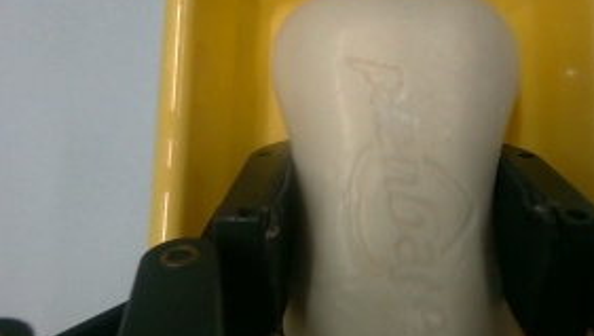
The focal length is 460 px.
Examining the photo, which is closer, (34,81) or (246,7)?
(246,7)

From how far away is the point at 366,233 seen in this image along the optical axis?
69 mm

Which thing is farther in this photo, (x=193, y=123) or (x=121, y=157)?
(x=121, y=157)

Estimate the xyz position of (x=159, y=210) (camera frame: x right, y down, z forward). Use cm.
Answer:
(-2.7, 0.8, 9.6)

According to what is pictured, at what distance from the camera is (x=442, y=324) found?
6.8 cm

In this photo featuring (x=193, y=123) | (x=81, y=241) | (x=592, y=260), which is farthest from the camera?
(x=81, y=241)

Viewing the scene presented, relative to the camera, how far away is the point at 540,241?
65 mm

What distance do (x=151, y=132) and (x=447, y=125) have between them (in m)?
0.089

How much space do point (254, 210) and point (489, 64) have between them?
44 mm

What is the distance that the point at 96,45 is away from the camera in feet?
0.445

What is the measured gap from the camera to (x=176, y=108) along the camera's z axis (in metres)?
0.097

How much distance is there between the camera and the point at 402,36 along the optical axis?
2.82 inches

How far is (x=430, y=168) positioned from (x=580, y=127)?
43mm

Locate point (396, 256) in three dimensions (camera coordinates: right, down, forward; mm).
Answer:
(15, 13, 68)

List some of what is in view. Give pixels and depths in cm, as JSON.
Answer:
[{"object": "yellow soap dish", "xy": [182, 96], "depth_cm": 9.7}]

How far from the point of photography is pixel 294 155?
0.267 feet

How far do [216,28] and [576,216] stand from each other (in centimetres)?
8.2

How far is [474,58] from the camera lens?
2.79 inches
